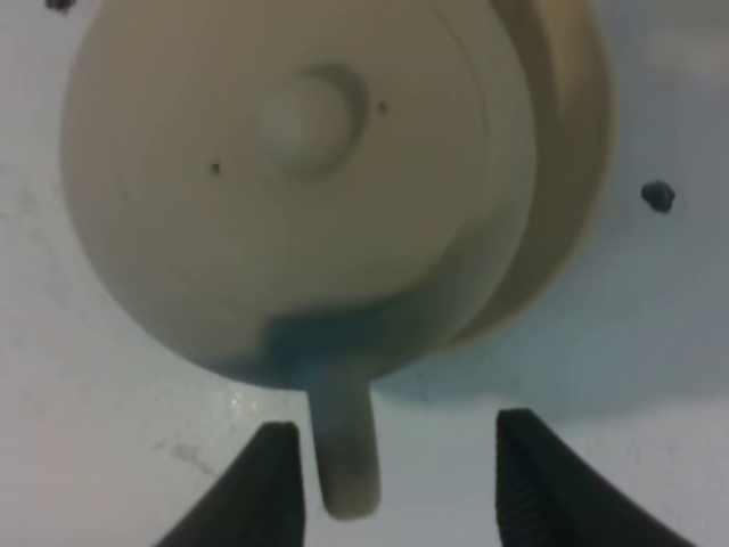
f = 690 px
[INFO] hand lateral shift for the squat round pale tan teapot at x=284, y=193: 0.6 in to the left
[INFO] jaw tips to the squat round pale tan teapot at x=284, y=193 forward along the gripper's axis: 0.5 in
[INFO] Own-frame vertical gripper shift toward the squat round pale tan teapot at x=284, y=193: up
